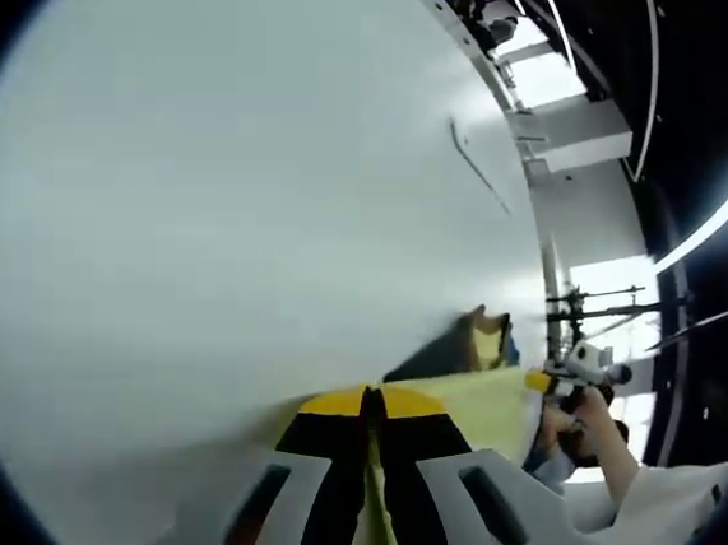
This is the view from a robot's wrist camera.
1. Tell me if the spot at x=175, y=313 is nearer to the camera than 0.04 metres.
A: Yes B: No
B: No
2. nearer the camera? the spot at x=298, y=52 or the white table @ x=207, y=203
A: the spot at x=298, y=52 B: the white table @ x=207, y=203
B: the white table @ x=207, y=203
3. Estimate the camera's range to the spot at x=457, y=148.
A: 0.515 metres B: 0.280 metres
B: 0.280 metres
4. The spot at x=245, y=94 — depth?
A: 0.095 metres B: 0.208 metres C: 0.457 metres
A: 0.095 metres
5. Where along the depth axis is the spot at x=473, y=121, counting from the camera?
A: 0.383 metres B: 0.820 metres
A: 0.383 metres
